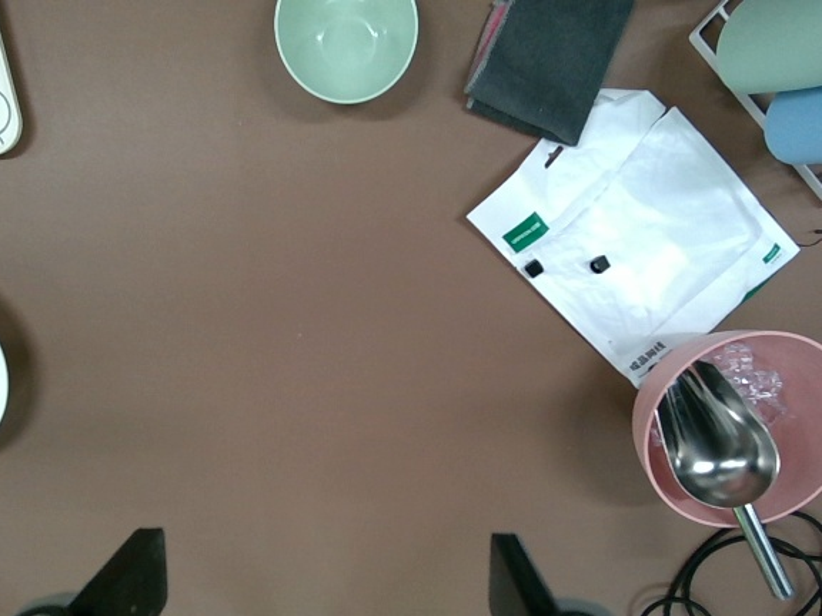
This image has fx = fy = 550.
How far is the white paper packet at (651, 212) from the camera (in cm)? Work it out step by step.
Physical span ≈ 20.9 cm
Edges: (552, 304), (716, 153)
Apparent span = √((716 − 552)² + (304 − 153)²) = 223 px
Distance from the camera = focal length × physical span / apparent span = 550 × 20.9 / 223 = 51.5 cm
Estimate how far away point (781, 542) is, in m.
0.646
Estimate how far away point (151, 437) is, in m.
0.610
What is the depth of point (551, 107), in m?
0.501
